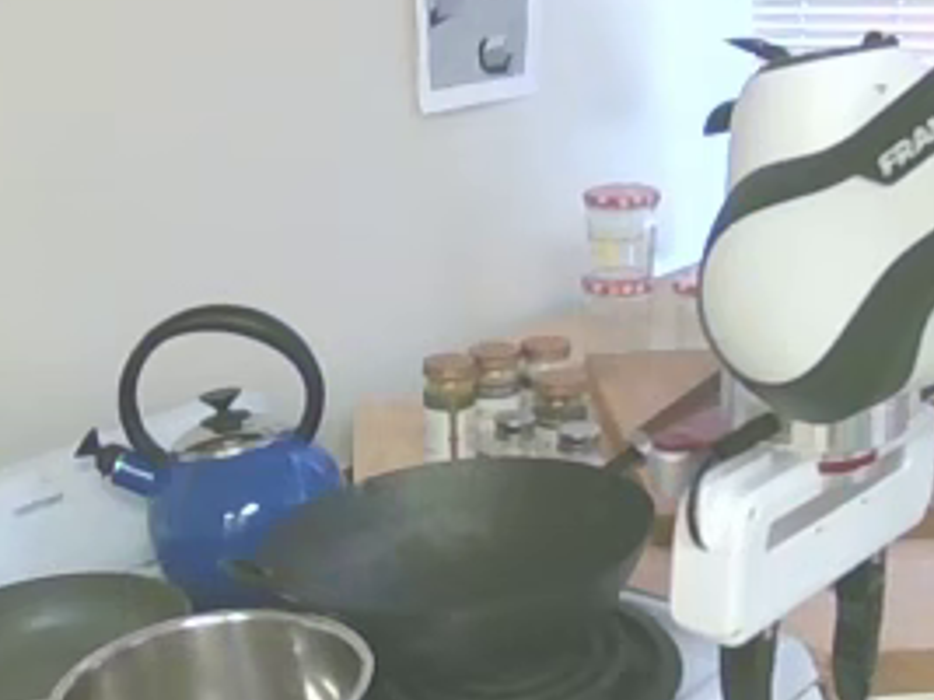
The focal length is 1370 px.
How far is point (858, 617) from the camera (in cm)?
72.5
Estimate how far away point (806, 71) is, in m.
0.579
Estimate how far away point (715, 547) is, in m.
0.611
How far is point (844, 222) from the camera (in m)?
0.472
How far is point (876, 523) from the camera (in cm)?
69.3
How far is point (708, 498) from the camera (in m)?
0.609
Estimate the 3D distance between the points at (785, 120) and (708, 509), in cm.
17.0
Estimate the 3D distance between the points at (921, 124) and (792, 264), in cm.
6.3
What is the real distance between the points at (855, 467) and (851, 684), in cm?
15.5
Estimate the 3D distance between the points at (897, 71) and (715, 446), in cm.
17.0
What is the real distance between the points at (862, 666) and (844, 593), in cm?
4.1
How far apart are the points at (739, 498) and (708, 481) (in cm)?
1.6
